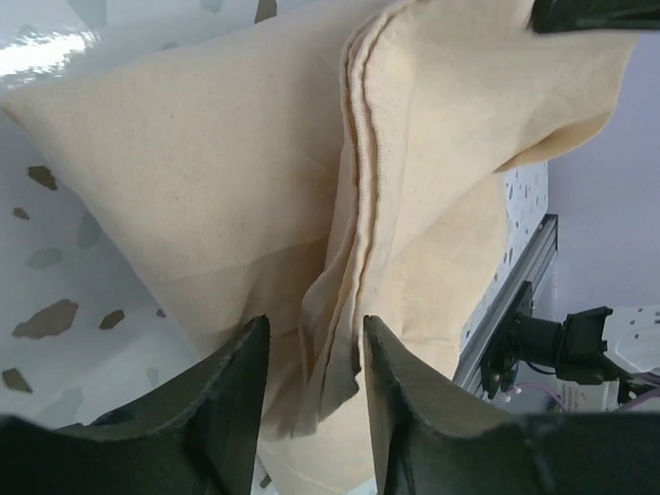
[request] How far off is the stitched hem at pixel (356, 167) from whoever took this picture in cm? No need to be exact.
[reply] 13 cm.
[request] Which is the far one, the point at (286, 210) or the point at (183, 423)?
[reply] The point at (286, 210).
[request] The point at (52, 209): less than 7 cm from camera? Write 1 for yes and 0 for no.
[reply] 0
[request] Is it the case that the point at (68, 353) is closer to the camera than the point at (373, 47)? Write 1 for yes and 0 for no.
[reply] 0
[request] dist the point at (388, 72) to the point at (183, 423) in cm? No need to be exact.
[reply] 11 cm.
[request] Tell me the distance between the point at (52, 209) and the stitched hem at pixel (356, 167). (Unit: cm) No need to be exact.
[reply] 11 cm.
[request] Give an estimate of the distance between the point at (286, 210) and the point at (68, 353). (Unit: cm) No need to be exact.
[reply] 10 cm.
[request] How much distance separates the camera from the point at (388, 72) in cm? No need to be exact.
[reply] 13 cm.
